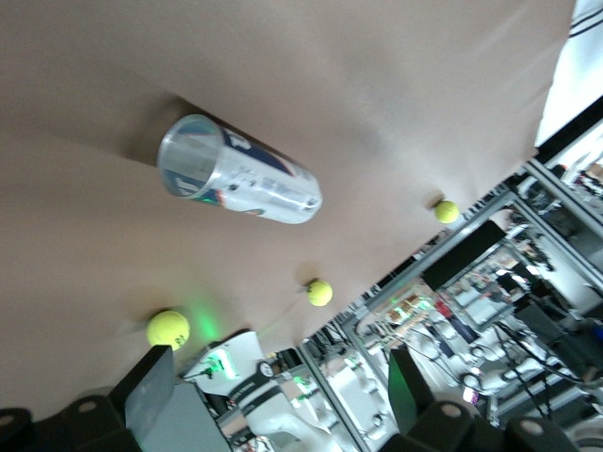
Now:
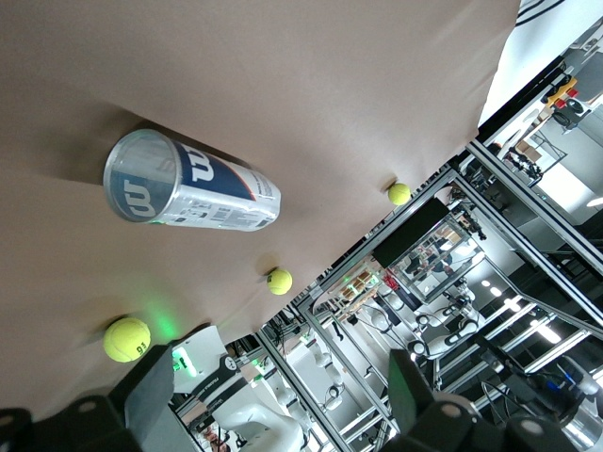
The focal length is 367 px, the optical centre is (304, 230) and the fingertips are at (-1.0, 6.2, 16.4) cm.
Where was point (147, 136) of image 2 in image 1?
[197, 120]
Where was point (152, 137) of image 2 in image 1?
[201, 122]
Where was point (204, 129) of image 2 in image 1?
[250, 121]
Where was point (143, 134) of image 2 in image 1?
[194, 118]
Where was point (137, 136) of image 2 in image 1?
[188, 119]
